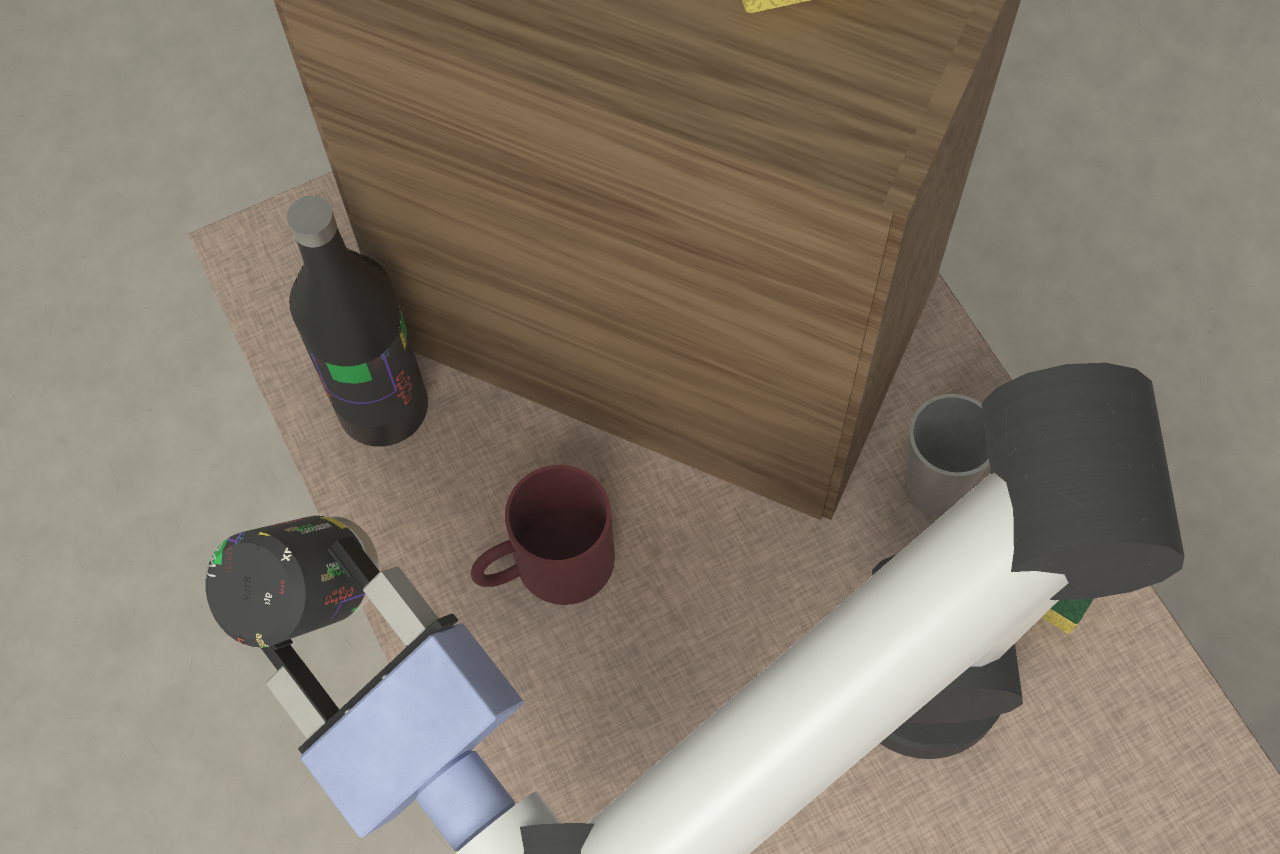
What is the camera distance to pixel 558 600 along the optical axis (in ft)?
4.202

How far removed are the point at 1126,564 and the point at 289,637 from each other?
47.1 cm

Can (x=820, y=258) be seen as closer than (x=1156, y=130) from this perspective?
Yes

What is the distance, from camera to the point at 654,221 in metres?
1.009

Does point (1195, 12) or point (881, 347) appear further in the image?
point (1195, 12)

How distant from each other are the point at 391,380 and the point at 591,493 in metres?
0.176

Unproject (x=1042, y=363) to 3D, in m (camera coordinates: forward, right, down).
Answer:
(2.247, 0.551, -0.087)

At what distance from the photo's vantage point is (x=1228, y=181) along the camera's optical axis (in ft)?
7.741

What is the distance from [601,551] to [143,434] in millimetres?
1195

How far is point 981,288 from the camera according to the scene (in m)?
2.296

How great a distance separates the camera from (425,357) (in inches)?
54.36

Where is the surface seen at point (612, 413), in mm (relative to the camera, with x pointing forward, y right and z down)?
(1310, -22, -11)

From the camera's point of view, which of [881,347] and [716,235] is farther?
[881,347]

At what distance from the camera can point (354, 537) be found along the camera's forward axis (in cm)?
100.7

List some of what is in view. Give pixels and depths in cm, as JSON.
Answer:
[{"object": "mug", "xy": [555, 530], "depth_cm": 131.1}, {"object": "jar", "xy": [284, 580], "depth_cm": 93.9}]

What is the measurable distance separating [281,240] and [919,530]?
600mm

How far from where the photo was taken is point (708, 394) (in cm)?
119.8

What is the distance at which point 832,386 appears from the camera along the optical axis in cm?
109.9
